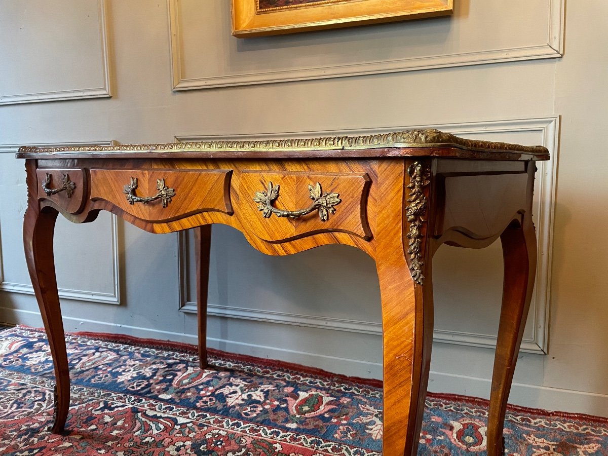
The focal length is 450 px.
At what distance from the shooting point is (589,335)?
1347mm

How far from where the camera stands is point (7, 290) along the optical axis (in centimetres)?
219

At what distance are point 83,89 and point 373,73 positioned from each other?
4.05 ft

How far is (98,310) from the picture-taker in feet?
6.64

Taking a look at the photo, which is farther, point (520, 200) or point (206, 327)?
point (206, 327)

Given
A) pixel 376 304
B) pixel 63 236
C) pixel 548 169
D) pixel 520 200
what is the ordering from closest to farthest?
pixel 520 200
pixel 548 169
pixel 376 304
pixel 63 236

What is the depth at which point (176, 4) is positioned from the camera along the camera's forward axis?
1688 mm

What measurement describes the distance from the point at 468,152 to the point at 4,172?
2.17 meters

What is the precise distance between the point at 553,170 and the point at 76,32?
6.14ft

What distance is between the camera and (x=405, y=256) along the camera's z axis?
679 millimetres

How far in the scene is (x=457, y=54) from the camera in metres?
1.37

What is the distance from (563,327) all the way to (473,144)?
92 centimetres

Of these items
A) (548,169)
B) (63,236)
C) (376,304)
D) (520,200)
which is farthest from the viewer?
(63,236)

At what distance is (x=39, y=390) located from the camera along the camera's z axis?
59.9 inches

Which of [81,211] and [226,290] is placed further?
[226,290]

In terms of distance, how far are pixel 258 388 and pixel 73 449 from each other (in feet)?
1.83

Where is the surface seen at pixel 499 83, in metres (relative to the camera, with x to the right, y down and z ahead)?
(0.58, -0.43, 1.35)

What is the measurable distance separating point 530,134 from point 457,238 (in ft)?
2.36

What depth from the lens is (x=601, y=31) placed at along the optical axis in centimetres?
124

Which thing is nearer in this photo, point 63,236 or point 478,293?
point 478,293

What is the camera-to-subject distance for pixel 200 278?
1607 mm

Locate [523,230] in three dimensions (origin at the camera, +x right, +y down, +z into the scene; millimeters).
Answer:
(509, 5, 1053)

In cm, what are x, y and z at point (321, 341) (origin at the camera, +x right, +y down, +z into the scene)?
(7, 41, 165)
